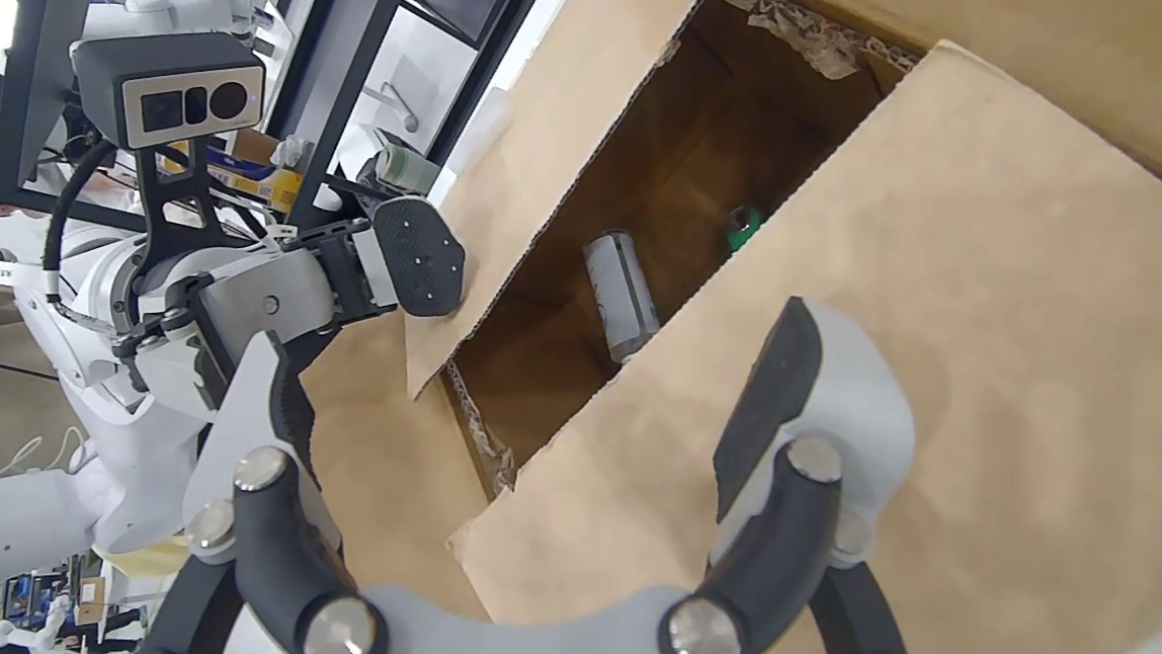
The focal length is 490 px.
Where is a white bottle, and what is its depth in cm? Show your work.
Location: (620, 297)
Edges: (596, 303), (648, 289)
Size in pixels = sqrt((648 - 596)^2 + (303 - 289)^2) = 54 px
Actual size ≈ 3.8 cm
Depth = focal length * actual size / size in pixels = 490 * 3.8 / 54 = 34.5 cm
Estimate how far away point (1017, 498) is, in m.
0.101
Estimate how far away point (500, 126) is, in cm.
26.8
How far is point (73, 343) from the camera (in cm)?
26.4
